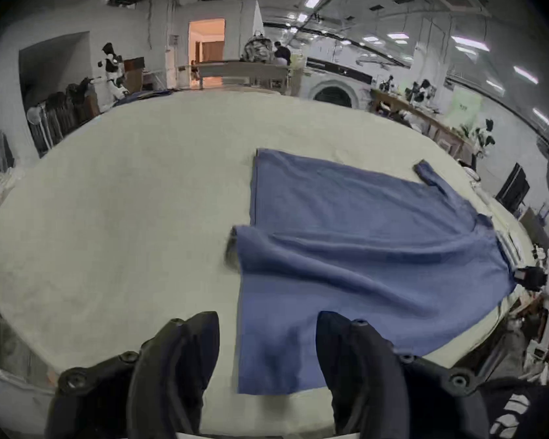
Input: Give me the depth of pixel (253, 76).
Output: 4.2 feet
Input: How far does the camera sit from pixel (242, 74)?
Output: 4.1 feet
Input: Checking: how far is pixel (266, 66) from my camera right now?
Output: 3.8 feet
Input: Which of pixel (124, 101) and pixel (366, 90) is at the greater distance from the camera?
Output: Pixel (366, 90)
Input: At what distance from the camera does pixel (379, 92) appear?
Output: 4.0 feet
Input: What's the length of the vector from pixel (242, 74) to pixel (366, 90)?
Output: 3.4 feet
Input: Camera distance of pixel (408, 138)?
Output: 2.4 feet
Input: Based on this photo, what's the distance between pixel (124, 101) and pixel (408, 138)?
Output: 4.6 feet
